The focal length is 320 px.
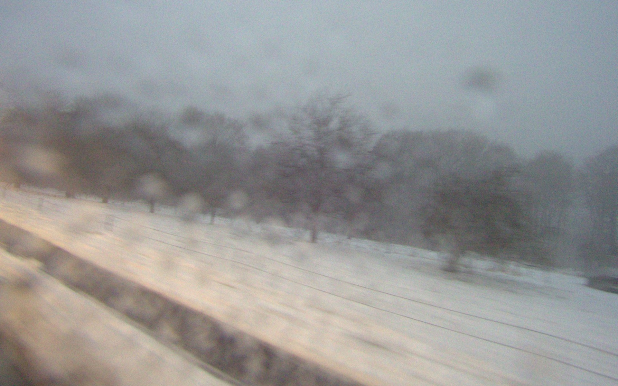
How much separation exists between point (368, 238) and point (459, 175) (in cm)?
645

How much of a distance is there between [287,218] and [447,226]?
7548 mm

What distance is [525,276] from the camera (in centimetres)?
1955

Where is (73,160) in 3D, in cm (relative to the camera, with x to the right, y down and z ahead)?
(-2011, -332, 2699)

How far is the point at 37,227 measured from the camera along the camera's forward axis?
271 inches

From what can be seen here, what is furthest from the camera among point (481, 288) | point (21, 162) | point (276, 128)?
point (21, 162)

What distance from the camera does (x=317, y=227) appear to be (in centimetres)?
1956

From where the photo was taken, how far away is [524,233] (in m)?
13.1

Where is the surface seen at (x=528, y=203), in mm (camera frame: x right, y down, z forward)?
(10213, 66, 14858)

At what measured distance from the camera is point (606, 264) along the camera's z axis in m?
18.8

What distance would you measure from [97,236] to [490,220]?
43.4ft

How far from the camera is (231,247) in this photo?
9.37m

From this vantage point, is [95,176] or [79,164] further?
[95,176]

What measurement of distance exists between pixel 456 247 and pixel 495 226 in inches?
127

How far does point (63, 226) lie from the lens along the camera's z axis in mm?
7199

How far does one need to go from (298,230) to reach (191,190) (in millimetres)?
8064

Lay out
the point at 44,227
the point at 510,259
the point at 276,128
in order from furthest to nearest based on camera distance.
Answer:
the point at 276,128, the point at 510,259, the point at 44,227

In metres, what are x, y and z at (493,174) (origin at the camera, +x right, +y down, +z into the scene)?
(8.27, -1.18, 14.33)

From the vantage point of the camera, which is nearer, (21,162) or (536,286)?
(536,286)

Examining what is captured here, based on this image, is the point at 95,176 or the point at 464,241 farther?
the point at 95,176

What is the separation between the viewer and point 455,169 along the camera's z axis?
14755mm

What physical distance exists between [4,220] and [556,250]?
20196mm

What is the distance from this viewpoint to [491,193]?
12956 mm
